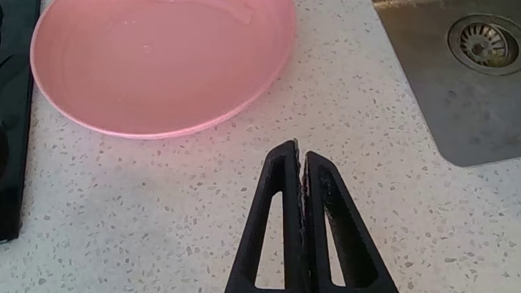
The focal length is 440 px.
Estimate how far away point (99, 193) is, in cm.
29.9
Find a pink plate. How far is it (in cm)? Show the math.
Location: (165, 34)
Endpoints: (31, 55), (294, 26)
Apparent size = sqrt((294 - 31)**2 + (55 - 26)**2) = 265 px
Real size ~ 20.0 cm
Distance from the camera = focal length * real size / apparent size = 440 * 20.0 / 265 = 33.2 cm
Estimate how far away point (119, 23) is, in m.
0.371
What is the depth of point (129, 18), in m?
0.374
